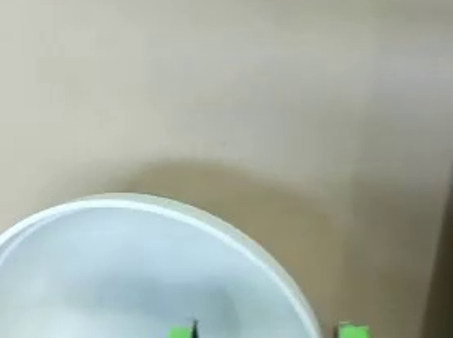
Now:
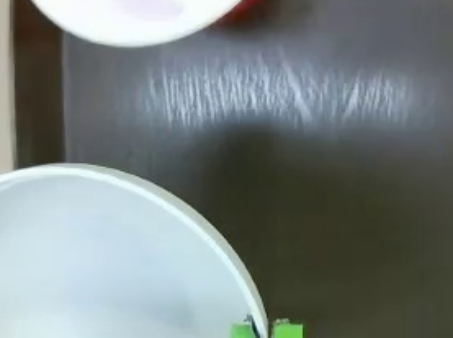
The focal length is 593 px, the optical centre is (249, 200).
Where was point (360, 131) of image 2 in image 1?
out of view
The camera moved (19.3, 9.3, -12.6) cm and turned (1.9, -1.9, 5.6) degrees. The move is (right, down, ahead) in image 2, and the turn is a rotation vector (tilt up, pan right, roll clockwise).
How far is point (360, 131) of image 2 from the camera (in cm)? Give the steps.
In image 1: out of view, so can't triangulate
Depth ≈ 28.6 cm
